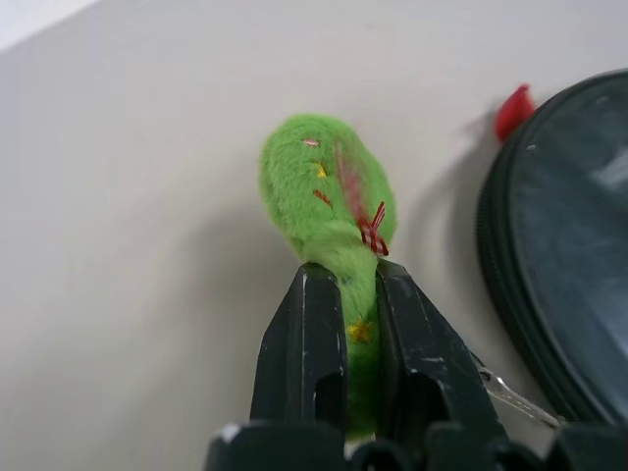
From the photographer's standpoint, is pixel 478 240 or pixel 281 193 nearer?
pixel 281 193

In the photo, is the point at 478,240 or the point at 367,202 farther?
the point at 478,240

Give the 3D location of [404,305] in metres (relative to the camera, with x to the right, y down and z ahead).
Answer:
(0.017, 0.013, 0.074)

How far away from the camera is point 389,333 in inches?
2.73

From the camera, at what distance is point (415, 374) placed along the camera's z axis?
6.1 centimetres

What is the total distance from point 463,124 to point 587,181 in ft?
0.18

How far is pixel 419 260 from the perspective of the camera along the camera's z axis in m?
0.14

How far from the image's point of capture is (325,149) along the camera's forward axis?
0.358 feet

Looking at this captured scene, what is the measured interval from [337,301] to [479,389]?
0.03 meters

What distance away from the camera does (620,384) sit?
106 mm

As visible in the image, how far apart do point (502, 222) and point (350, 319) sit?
0.267 ft

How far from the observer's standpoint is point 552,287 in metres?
0.12

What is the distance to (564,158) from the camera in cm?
14.1

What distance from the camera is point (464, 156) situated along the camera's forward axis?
0.531ft

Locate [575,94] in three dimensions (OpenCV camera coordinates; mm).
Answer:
(102, -56, 148)

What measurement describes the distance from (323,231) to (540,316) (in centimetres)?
7.3

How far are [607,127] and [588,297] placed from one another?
72 mm

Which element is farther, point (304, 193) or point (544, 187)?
point (544, 187)

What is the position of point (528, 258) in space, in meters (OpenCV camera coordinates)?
(0.069, 0.006, 0.123)

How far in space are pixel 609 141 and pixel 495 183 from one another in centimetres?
4.8

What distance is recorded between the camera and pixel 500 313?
0.412ft
